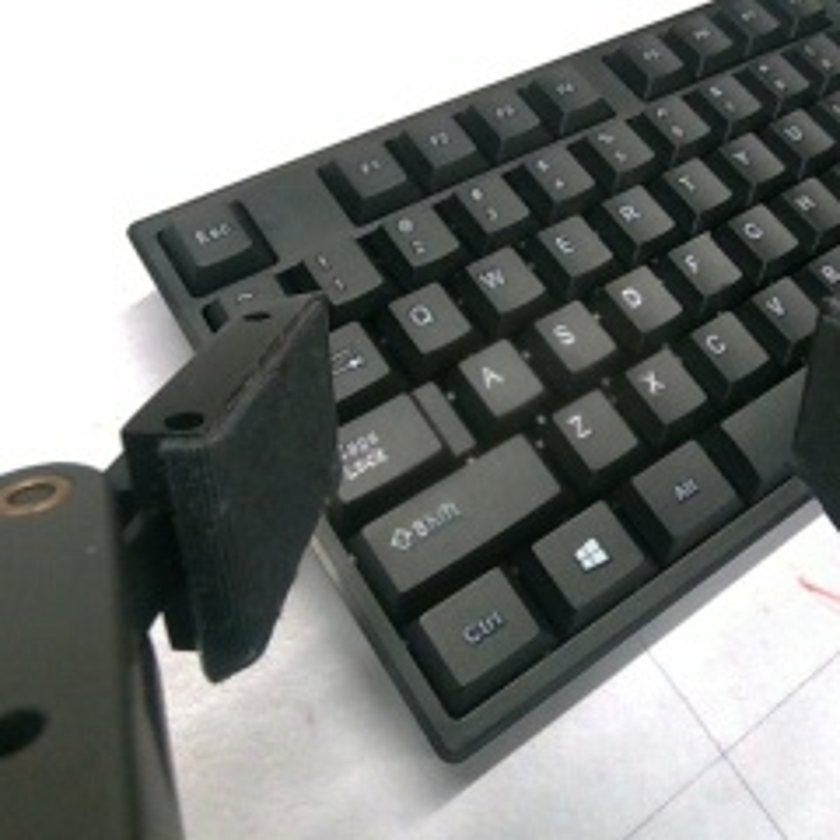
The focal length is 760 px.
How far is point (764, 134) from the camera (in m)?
0.197
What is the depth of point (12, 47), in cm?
20.2
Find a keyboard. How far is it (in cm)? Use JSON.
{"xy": [572, 243], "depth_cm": 16.9}
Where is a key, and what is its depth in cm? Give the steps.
Position in the image: (477, 638)
Edges: (428, 675), (525, 606)
Span in the image = √((525 - 428)² + (675 - 606)²) = 119 px
Physical span ≈ 2.0 cm
Depth = focal length · physical span / span in the image = 760 · 2.0 / 119 = 12.8 cm
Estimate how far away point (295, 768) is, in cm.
13.2
